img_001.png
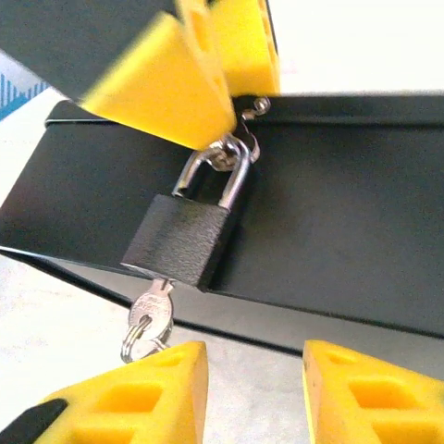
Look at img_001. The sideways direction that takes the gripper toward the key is left.
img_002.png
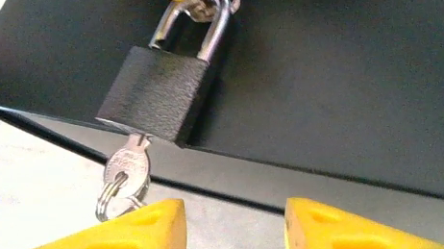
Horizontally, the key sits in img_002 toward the left.
